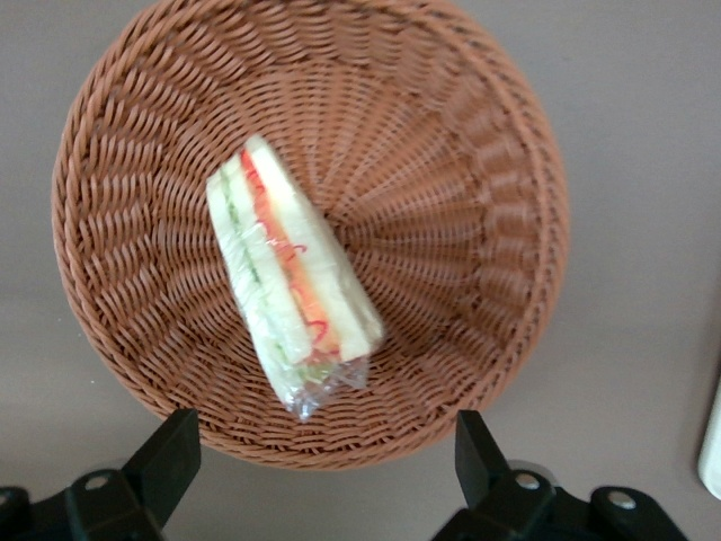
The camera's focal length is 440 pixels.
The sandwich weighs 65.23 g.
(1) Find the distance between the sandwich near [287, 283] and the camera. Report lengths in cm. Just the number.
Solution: 20.8
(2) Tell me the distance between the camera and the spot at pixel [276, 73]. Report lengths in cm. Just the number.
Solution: 26.4
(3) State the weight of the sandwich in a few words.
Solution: 65.23 g
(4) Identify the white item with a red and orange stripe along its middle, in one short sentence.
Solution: It is a sandwich wrapped in clear plastic.
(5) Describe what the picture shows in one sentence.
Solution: A plastic-wrapped sandwich lies in a round brown woven basket on a grey surface, with two black gripper fingers at the bottom edge of the view.
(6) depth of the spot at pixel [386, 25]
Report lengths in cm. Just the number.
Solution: 22.6
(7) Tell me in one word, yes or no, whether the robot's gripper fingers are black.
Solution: Yes
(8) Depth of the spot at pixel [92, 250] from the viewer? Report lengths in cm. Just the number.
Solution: 26.1
